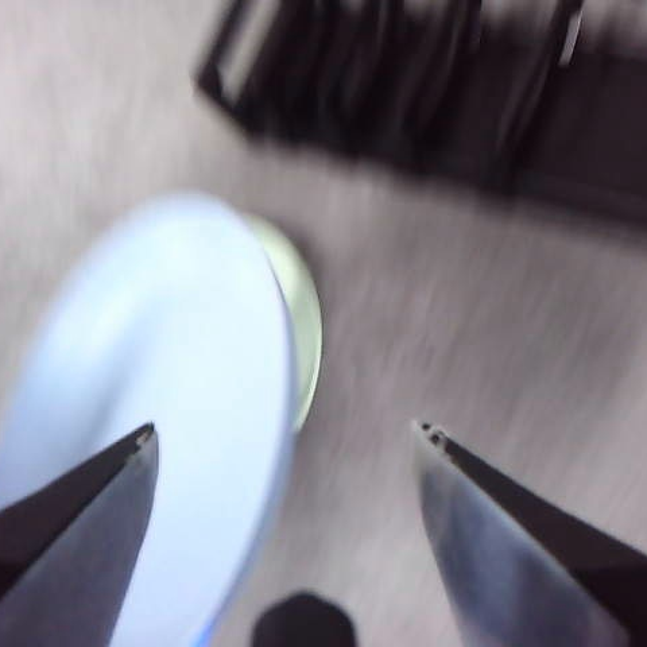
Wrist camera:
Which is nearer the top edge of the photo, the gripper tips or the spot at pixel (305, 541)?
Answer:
The gripper tips.
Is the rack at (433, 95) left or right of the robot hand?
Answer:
Right.
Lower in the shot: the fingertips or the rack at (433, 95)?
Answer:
The fingertips.
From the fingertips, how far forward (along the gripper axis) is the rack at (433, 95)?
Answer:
30.7 cm.
